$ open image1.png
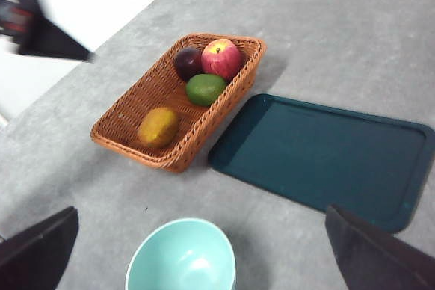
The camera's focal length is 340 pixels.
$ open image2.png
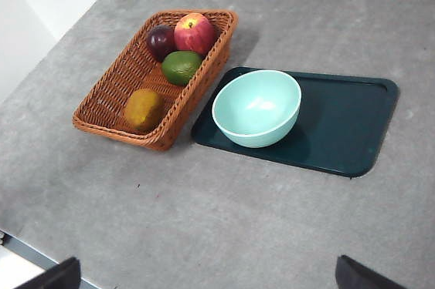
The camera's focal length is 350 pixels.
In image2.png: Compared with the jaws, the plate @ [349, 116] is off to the right.
